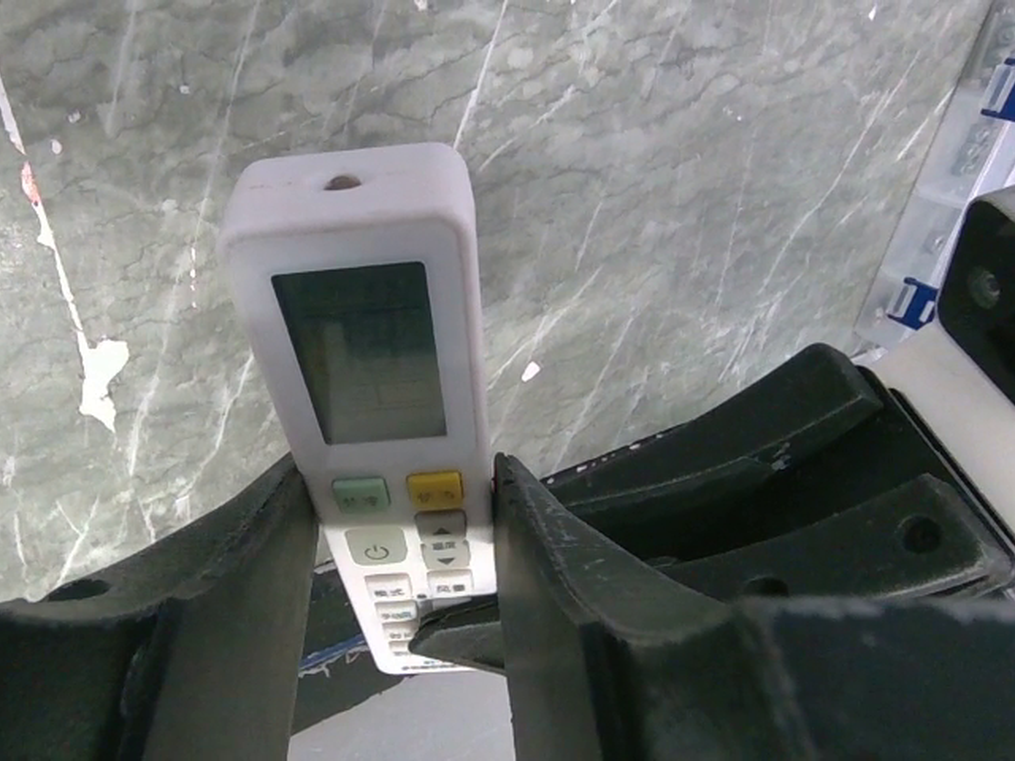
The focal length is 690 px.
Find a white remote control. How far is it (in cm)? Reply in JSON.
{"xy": [346, 238], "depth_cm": 9.1}
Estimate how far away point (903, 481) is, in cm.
15.9
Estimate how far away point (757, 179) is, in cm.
31.8
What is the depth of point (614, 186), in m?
0.278
